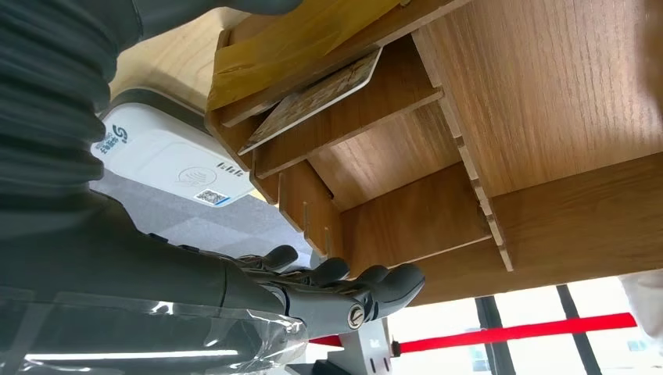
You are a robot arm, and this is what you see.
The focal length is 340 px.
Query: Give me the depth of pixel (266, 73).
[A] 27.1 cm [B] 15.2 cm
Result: [B] 15.2 cm
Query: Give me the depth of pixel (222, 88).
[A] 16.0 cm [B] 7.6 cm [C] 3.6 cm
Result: [A] 16.0 cm
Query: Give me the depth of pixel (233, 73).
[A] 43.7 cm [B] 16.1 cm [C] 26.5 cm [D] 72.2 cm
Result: [B] 16.1 cm
